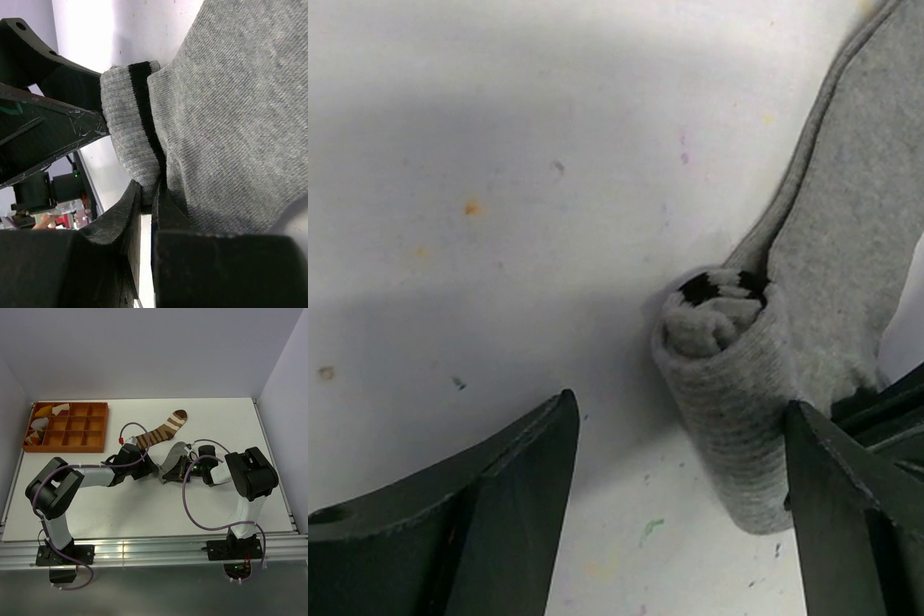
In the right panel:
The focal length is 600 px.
[request] Should the end effector go left or right so it's aligned with the grey ribbed-knit ankle sock at 903,139? Answer in a sentence.
[reply] With respect to the fingers, the grey ribbed-knit ankle sock at 903,139 is located on the right.
[request] Would a 40 mm advance of the TCP along its approach vector fall short of the grey ribbed-knit ankle sock at 903,139? Answer yes or no.
[reply] Yes
